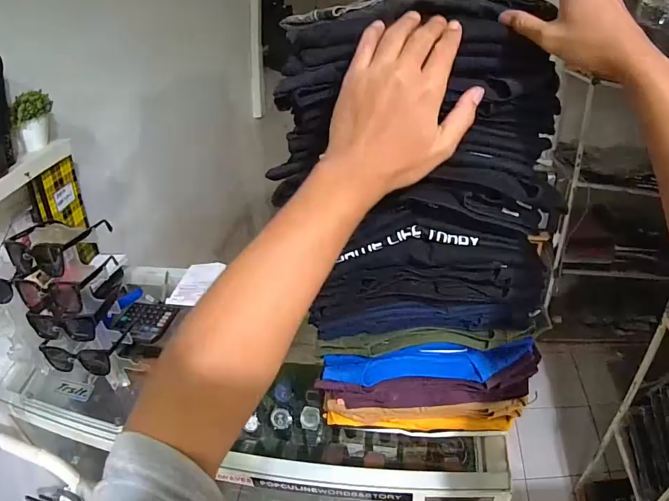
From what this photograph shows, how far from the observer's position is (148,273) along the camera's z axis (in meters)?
1.007

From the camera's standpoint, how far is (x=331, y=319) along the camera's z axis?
48.3cm

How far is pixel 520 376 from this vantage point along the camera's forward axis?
48.2 centimetres

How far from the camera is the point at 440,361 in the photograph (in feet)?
1.627

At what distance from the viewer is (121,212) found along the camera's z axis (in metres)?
1.183

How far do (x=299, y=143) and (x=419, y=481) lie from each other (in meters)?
0.446

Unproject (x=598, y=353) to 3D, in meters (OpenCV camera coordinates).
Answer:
(1.445, 0.572, 2.043)

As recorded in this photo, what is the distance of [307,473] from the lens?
21.16 inches

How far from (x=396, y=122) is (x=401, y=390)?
338 mm

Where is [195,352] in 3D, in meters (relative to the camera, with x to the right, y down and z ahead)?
(-0.087, 0.060, 0.253)

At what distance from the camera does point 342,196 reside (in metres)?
0.309

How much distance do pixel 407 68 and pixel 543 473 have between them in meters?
1.761

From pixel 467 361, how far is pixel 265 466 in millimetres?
315

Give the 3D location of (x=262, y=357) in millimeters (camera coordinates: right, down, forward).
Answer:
(-48, 67, 273)

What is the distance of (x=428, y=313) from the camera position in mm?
471

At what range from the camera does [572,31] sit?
0.888 ft

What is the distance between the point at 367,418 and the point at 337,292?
216mm
